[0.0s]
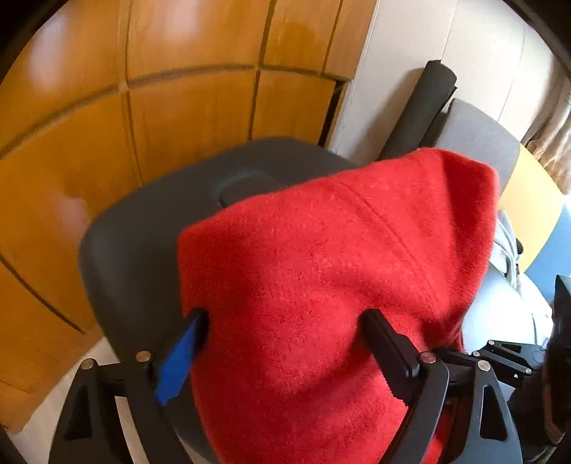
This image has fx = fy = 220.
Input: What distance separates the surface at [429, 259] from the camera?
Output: 121 millimetres
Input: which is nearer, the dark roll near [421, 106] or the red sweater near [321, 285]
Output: the red sweater
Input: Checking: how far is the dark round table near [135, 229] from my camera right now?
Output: 255 millimetres
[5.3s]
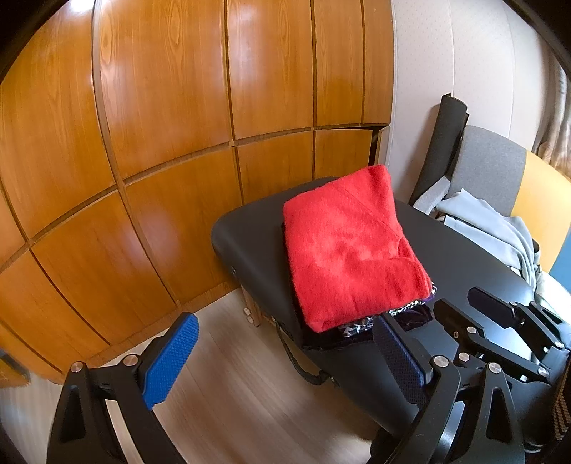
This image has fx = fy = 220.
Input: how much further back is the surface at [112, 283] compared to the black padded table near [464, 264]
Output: 209 millimetres
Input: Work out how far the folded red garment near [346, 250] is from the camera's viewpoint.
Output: 362 millimetres
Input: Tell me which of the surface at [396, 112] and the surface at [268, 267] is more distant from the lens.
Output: the surface at [396, 112]
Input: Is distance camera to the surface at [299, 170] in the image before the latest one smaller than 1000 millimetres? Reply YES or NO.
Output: YES
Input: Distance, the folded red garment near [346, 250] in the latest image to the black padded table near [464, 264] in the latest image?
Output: 380 millimetres
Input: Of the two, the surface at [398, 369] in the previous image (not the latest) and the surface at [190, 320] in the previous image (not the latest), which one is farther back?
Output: the surface at [190, 320] in the previous image (not the latest)
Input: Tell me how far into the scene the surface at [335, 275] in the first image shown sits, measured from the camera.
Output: 107 millimetres
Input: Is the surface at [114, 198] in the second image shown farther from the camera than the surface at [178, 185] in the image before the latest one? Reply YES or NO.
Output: YES
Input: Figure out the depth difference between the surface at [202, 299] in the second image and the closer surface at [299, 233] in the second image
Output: 631 millimetres
